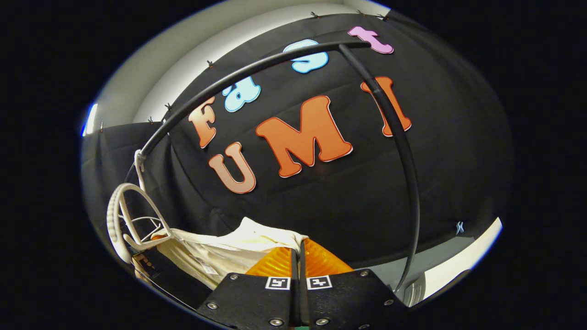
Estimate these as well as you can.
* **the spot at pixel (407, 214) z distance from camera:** 628 millimeters
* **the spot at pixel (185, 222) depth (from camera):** 735 millimeters
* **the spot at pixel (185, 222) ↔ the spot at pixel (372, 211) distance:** 1201 millimeters
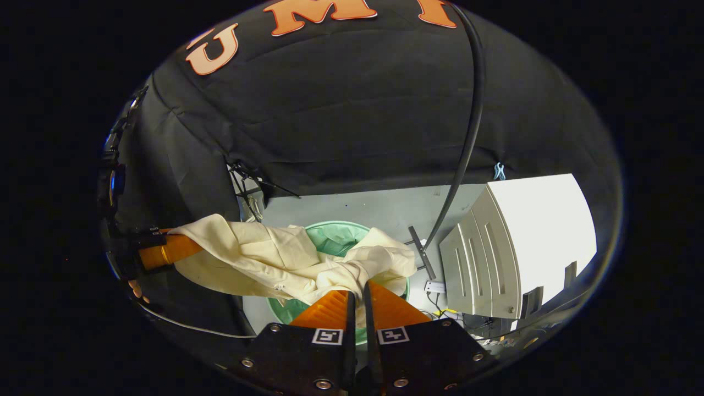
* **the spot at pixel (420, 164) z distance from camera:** 907 millimeters
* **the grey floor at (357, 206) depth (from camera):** 1078 millimeters
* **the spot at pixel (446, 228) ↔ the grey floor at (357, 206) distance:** 565 millimeters
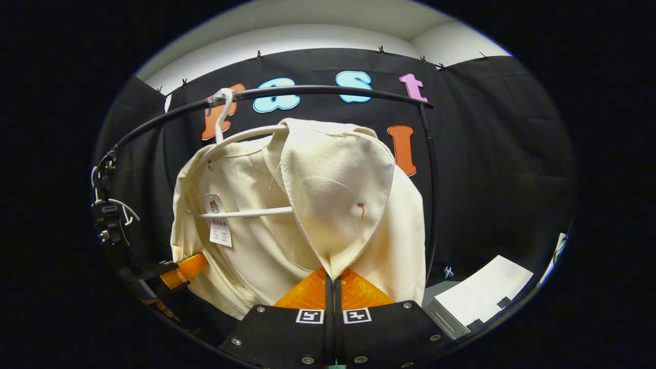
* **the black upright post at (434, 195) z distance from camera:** 366 millimeters
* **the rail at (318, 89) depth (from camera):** 214 millimeters
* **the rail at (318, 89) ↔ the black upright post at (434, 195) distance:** 388 millimeters
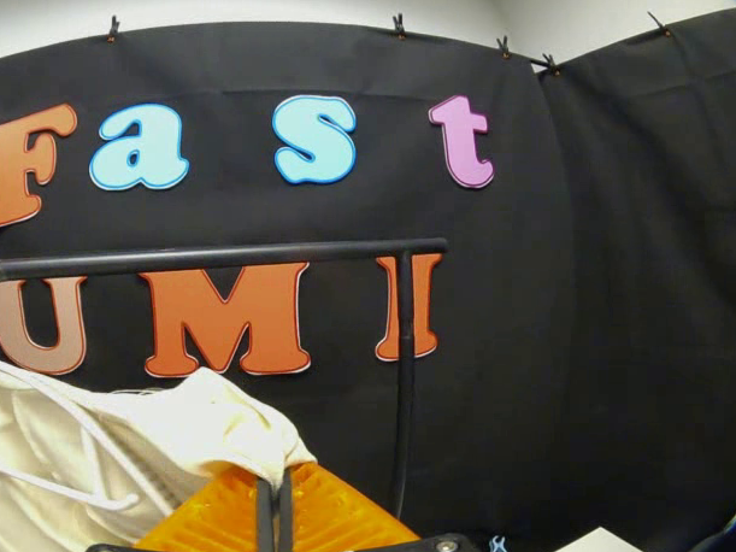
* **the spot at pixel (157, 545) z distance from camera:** 64 millimeters
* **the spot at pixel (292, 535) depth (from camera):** 82 millimeters
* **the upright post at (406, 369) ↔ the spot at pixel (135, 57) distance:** 1050 millimeters
